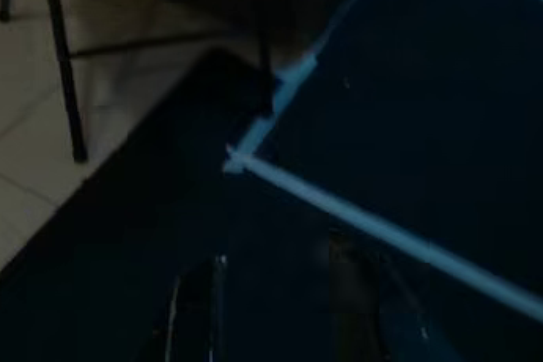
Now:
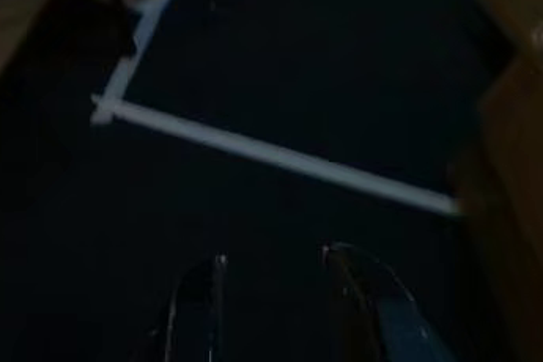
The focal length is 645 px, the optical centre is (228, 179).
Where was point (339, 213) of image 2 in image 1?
[443, 301]
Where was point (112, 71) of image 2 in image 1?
[248, 127]
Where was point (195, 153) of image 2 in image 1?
[314, 216]
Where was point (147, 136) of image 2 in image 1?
[272, 192]
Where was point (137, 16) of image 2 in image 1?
[278, 83]
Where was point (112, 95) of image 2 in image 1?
[245, 148]
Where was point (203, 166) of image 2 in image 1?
[320, 230]
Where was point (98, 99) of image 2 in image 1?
[232, 150]
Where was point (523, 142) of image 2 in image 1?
out of view
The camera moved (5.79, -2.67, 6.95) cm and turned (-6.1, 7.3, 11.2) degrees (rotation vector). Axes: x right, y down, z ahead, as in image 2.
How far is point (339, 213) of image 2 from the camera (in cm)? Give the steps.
In image 1: (443, 301)
Lens distortion: small
Corrected for the turn = (443, 301) rotated by (6.1, -7.3, -11.2) degrees = (366, 194)
Parallax in x = 366 − 339 = 27 px
Pixels from centre = 366 − 228 = 138 px
Depth = (focal length × move right − pixels from centre × move ahead) / parallax = (645 × 5.79 − 138 × 6.95) / 27 = (3734.55 − 959.1) / 27 = 2775.45 / 27 = 102.8 cm
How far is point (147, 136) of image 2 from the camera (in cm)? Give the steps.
In image 1: (272, 192)
Lens distortion: small
Corrected for the turn = (272, 192) rotated by (6.1, -7.3, -11.2) degrees = (185, 123)
Parallax in x = 185 − 147 = 38 px
Pixels from centre = 185 − 228 = -43 px
Depth = (focal length × move right − pixels from centre × move ahead) / parallax = (645 × 5.79 − (-43) × 6.95) / 38 = (3734.55 − (-298.85)) / 38 = 4033.4 / 38 = 106.1 cm
